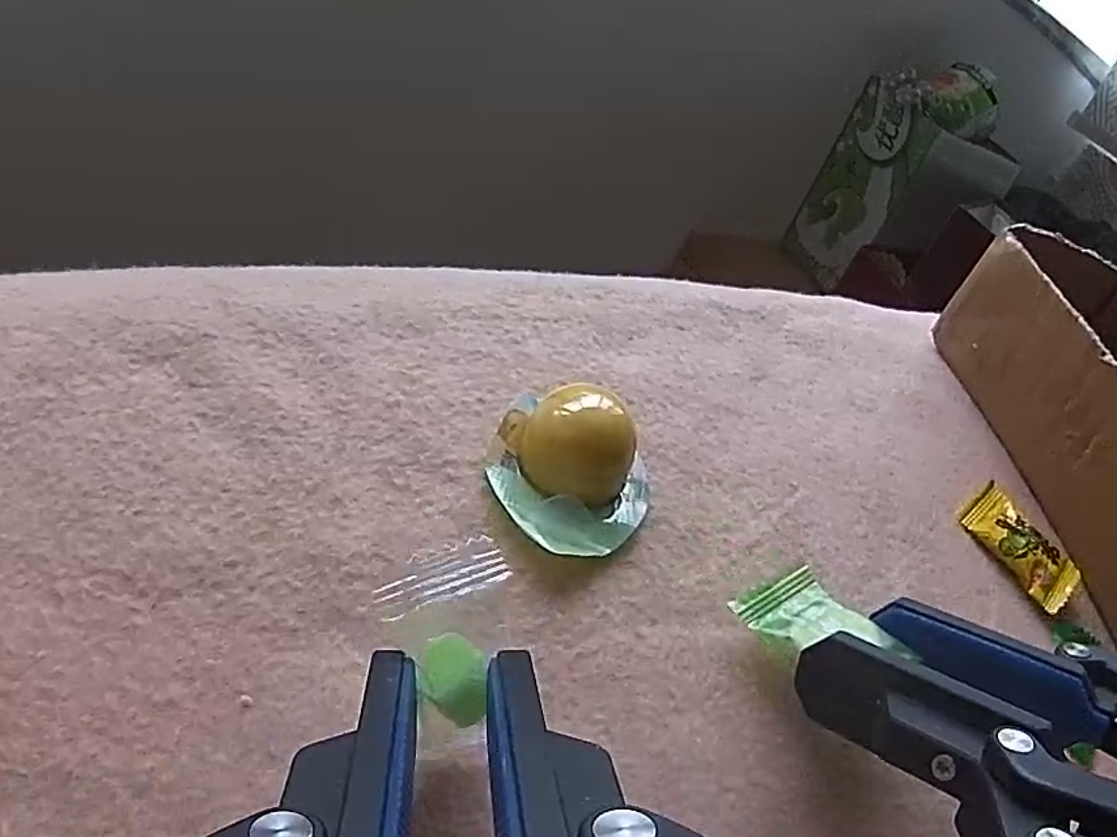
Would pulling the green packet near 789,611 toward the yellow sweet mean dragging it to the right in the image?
No
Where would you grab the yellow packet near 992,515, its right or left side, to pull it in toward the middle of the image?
Left
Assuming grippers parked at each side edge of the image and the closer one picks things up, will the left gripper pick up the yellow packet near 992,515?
No
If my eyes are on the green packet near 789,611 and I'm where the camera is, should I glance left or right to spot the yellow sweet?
Left
